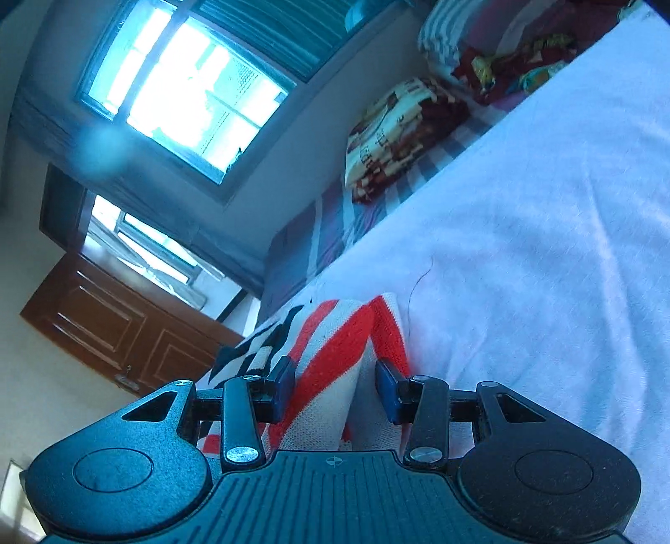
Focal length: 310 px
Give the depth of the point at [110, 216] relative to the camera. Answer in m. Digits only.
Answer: 3.286
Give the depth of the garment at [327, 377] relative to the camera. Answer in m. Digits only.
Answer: 0.125
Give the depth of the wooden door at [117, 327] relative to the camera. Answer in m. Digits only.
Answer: 1.927
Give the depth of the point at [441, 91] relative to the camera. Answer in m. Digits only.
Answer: 0.820
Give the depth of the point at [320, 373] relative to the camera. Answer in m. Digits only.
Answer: 0.127
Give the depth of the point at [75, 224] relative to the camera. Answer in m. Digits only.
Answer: 1.766
